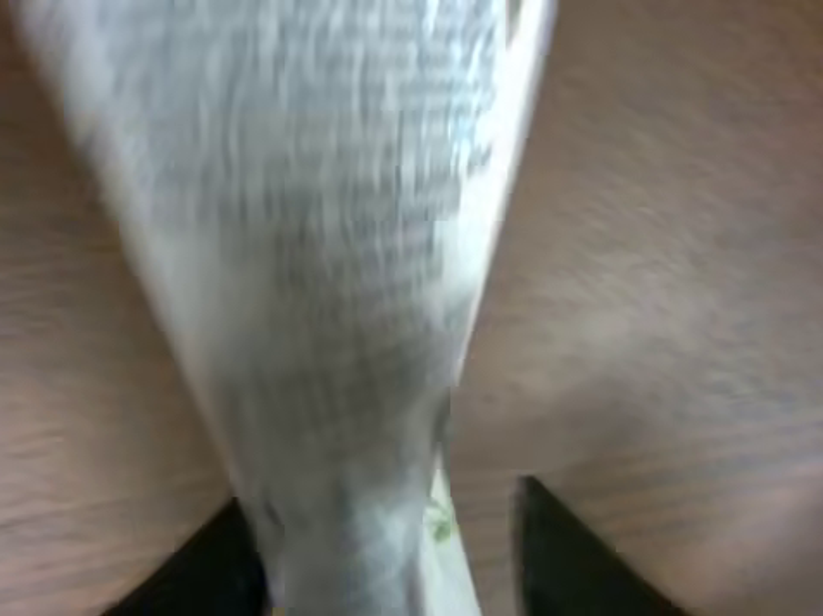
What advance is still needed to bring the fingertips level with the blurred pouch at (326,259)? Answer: approximately 9 mm
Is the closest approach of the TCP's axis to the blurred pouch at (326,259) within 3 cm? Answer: nope
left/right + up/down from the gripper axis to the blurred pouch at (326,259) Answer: 9 mm to the left / 42 mm up
